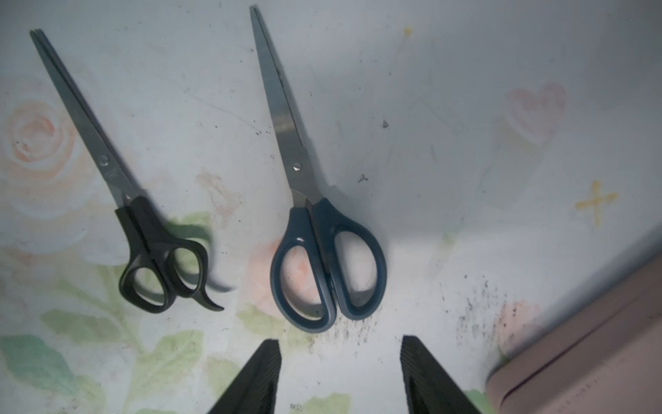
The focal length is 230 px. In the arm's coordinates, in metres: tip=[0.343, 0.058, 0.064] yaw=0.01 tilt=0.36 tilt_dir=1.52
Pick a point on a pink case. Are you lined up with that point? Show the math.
Pink case: pixel (590, 341)
Where the gripper would land: (331, 295)
Error right in the picture ≈ 0.159 m
Error up in the picture ≈ -0.027 m
Picture right, in the arm's axes = (cos(yaw), sin(yaw)) = (cos(0.01), sin(0.01)) = (1.000, 0.010)
Picture up, in the arm's axes = (-sin(yaw), cos(yaw)) = (-0.010, 1.000)
Move = error right × picture right + error up × picture up = 0.159 × (1.000, 0.010) + (-0.027) × (-0.010, 1.000) = (0.159, -0.025) m
Goal = tip + move = (0.343, 0.058) + (0.159, -0.025) = (0.502, 0.033) m
Distance to move = √(0.159² + (-0.025)²) = 0.161 m
Lined up (within 0.02 m)? 0.161 ≥ 0.02, so no
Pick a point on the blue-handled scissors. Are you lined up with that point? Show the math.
Blue-handled scissors: pixel (315, 250)
Where the gripper would land: (331, 295)
Error right in the picture ≈ -0.010 m
Error up in the picture ≈ 0.025 m
Picture right, in the arm's axes = (cos(yaw), sin(yaw)) = (cos(0.01), sin(0.01)) = (1.000, 0.010)
Picture up, in the arm's axes = (-sin(yaw), cos(yaw)) = (-0.010, 1.000)
Move = error right × picture right + error up × picture up = -0.010 × (1.000, 0.010) + 0.025 × (-0.010, 1.000) = (-0.010, 0.025) m
Goal = tip + move = (0.343, 0.058) + (-0.010, 0.025) = (0.333, 0.083) m
Distance to move = √((-0.010)² + 0.025²) = 0.027 m
Lined up (within 0.02 m)? 0.027 ≥ 0.02, so no
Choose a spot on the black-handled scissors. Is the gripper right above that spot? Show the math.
Black-handled scissors: pixel (143, 229)
Where the gripper would land: (331, 295)
Error right in the picture ≈ -0.109 m
Error up in the picture ≈ 0.037 m
Picture right, in the arm's axes = (cos(yaw), sin(yaw)) = (cos(0.01), sin(0.01)) = (1.000, 0.010)
Picture up, in the arm's axes = (-sin(yaw), cos(yaw)) = (-0.010, 1.000)
Move = error right × picture right + error up × picture up = -0.109 × (1.000, 0.010) + 0.037 × (-0.010, 1.000) = (-0.109, 0.036) m
Goal = tip + move = (0.343, 0.058) + (-0.109, 0.036) = (0.234, 0.094) m
Distance to move = √((-0.109)² + 0.036²) = 0.115 m
Lined up (within 0.02 m)? 0.115 ≥ 0.02, so no
